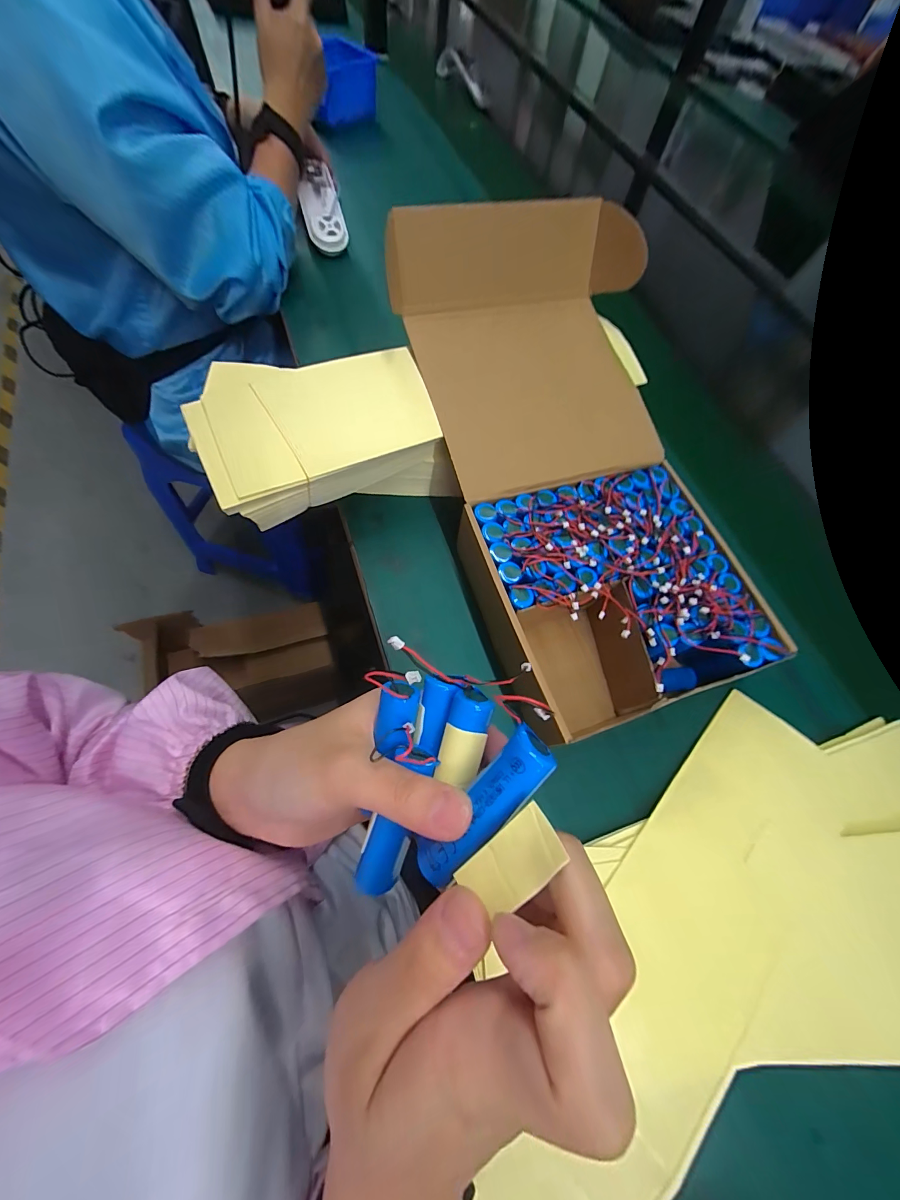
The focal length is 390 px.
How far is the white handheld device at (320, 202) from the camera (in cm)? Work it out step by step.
Opposite edges: (309, 160), (333, 258)
True span ≈ 14.1 cm
Span in the image = √((333 − 309)² + (258 − 160)²) = 101 px
Depth = focal length × true span ÷ span in the image = 390 × 14.1 ÷ 101 = 54.4 cm
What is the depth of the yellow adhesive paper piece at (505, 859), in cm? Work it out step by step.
Opposite edges: (456, 884), (538, 805)
True span ≈ 3.8 cm
Span in the image = √((538 − 456)² + (884 − 805)²) = 114 px
Depth = focal length × true span ÷ span in the image = 390 × 3.8 ÷ 114 = 13.0 cm
